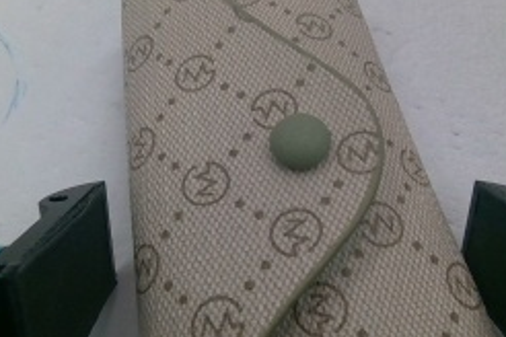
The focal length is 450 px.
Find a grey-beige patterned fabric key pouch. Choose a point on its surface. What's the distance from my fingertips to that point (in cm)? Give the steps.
Where the fingertips would meet: pixel (285, 233), depth ≈ 11.4 cm
Grey-beige patterned fabric key pouch: pixel (317, 327), depth ≈ 6.7 cm
Ahead = object depth - fingertip depth = 6.7 - 11.4 = -4.7 cm
Right of the fingertips ≈ 0.1 cm
Down from the fingertips ≈ 1.1 cm
Straight-line distance = sqrt(ahead^2 + right^2 + down^2) = sqrt((-4.7)^2 + 0.1^2 + 1.1^2) = 4.8 cm
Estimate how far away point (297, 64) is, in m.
0.083
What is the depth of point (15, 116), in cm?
11.8
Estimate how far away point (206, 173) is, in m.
0.076
